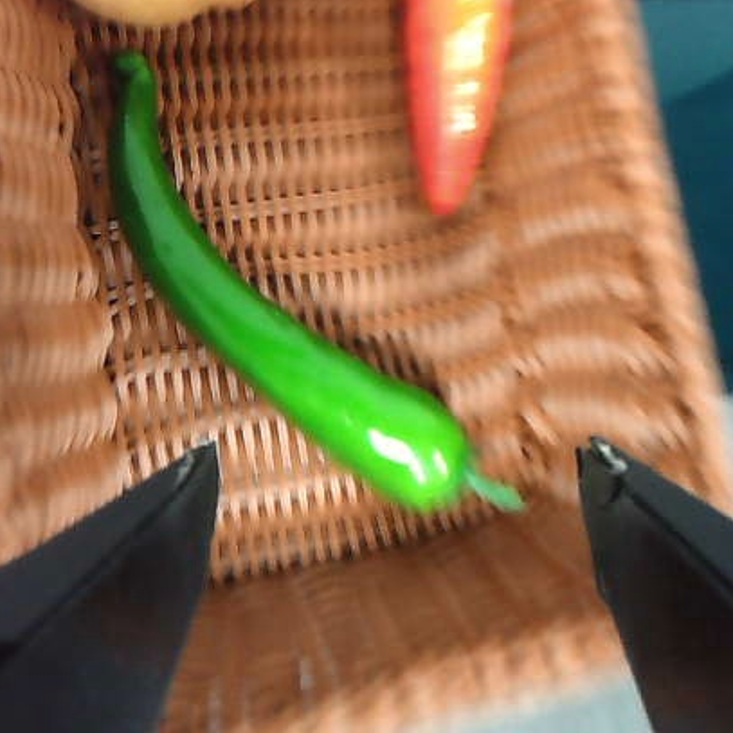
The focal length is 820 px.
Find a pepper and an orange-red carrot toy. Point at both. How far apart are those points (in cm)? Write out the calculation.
Pepper: at (272, 348), depth ≈ 22.7 cm
Orange-red carrot toy: at (454, 2), depth ≈ 24.9 cm
Difference in the image plane ≈ 11.6 cm
Depth difference = 24.9 − 22.7 = 2.2 cm
Straight-line distance = √(difference in the image plane² + depth difference²) = √(11.6² + 2.2²) = 11.8 cm
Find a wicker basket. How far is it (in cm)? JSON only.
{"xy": [607, 303], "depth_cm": 24.8}
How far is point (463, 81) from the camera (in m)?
0.254
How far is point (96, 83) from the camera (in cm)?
25.7
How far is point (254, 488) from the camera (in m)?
0.248
